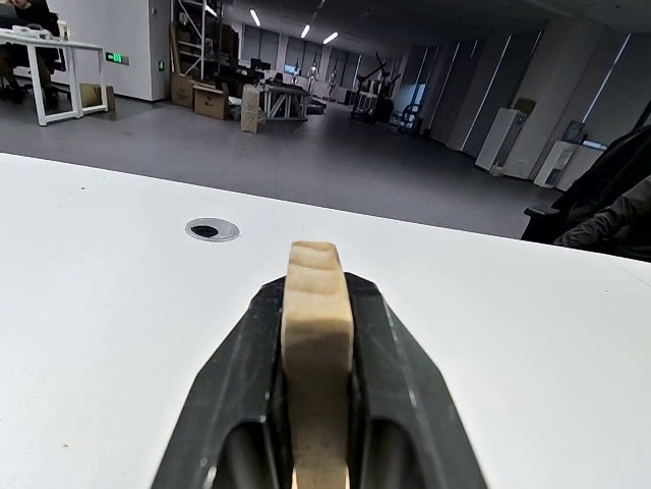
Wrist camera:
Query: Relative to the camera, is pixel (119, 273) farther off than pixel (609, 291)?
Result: No.
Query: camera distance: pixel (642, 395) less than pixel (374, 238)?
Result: Yes.
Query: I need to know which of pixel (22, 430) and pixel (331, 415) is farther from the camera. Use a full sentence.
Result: Ranking pixel (22, 430) and pixel (331, 415) by depth, the farther comes out as pixel (22, 430).
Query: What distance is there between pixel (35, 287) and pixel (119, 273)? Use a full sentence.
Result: Between pixel (35, 287) and pixel (119, 273), the distance is 2.1 inches.
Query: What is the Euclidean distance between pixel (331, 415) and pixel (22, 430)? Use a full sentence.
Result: Pixel (22, 430) lies at a distance from pixel (331, 415) of about 6.9 inches.
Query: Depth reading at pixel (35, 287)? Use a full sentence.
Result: The distance between the lens and pixel (35, 287) is 9.0 inches.
